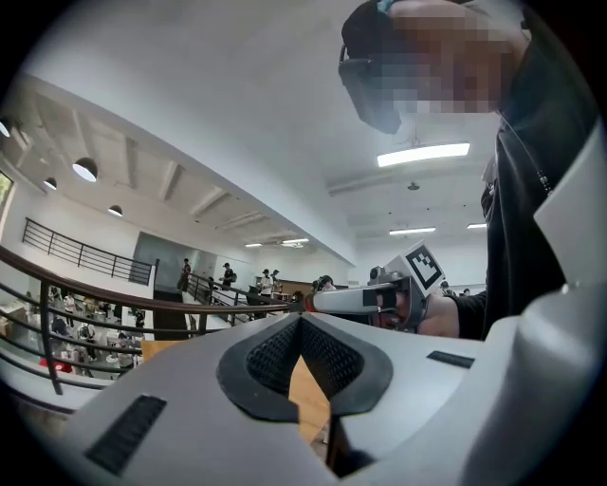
<question>What depth does the camera see the spot at [419, 210] at in m? Round it. Return JSON.</question>
<answer>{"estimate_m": 3.2}</answer>
<question>What depth does the camera see the spot at [229, 135] at in m? Round it. Return JSON.</question>
<answer>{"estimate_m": 1.2}</answer>
<question>What depth does the camera see the spot at [310, 147] at in m? Round it. Return JSON.</question>
<answer>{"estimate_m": 2.2}</answer>
